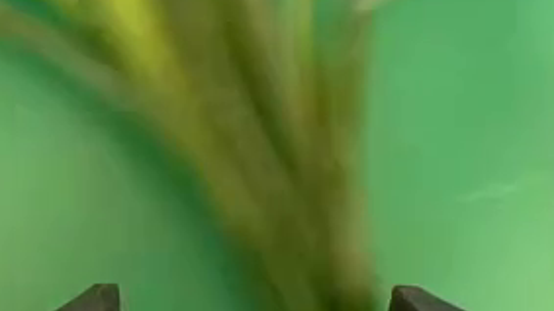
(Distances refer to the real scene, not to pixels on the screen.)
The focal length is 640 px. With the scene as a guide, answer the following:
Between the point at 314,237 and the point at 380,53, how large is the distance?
52mm

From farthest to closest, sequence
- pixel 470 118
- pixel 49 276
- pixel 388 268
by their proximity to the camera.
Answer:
pixel 470 118 → pixel 388 268 → pixel 49 276

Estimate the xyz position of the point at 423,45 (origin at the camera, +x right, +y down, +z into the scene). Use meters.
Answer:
(0.033, -0.025, 0.157)

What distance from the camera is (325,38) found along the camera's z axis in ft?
0.451

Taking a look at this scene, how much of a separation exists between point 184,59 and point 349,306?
0.056m

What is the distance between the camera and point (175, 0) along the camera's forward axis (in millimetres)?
124

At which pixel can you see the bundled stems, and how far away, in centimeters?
(300,268), 12.0 centimeters

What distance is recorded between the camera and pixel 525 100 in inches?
6.33

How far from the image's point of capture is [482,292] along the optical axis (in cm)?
13.9

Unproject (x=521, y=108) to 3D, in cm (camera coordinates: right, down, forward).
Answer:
(5.6, -1.1, 16.0)

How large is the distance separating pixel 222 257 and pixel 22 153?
44 mm

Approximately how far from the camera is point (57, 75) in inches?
4.94

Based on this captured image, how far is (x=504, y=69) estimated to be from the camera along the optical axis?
162 millimetres

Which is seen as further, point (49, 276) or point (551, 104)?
point (551, 104)

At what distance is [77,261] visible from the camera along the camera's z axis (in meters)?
0.114

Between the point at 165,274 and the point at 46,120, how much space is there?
0.128 ft

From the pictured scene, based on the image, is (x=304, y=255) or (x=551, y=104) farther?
(x=551, y=104)

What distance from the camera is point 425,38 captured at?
15.9 centimetres
